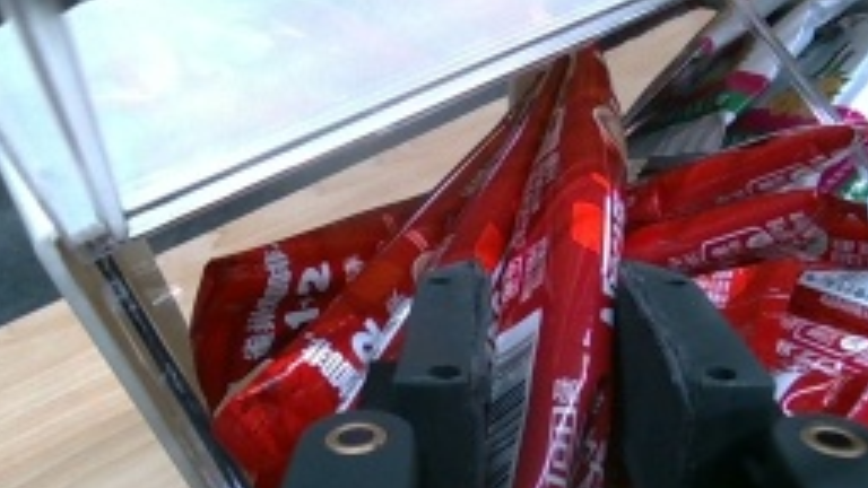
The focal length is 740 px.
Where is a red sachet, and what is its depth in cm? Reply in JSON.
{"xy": [550, 418], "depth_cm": 8.4}
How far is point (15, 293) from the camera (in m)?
1.254
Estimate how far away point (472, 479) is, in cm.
7.4
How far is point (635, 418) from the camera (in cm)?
8.4
